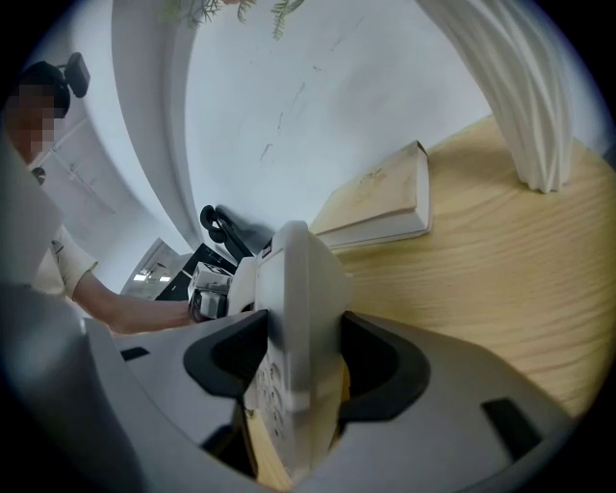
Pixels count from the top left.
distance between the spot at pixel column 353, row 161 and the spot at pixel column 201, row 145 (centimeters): 54.0
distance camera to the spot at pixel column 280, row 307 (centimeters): 7.7
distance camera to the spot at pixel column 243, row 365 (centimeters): 6.2
